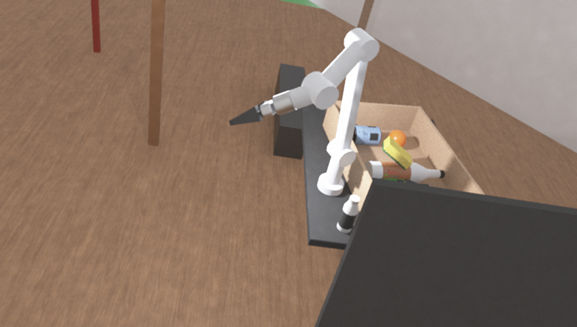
### Please determine how far apart the can @ (367, 135) and the bottle @ (399, 172) are. Give it in meters. Answer in JSON.
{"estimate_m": 0.23}

### What's the depth of the surface at (428, 129) in this frame in meters? Answer in JSON.
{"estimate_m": 1.92}

### Tell me the distance from the viewpoint to the can @ (367, 135). Give it in meters. Answer in JSON.
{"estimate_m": 1.86}

### Depth check: which is nearer the camera, the surface at (392, 254) or the bottle @ (399, 172)? Answer in JSON.
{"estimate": "surface at (392, 254)"}

### Tell me the distance from the camera to the sponge @ (397, 152). Give it in meters. Answer in JSON.
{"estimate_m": 1.68}

### How far away from the viewer does the surface at (324, 183) sit in meters? Answer in JSON.
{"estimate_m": 1.62}

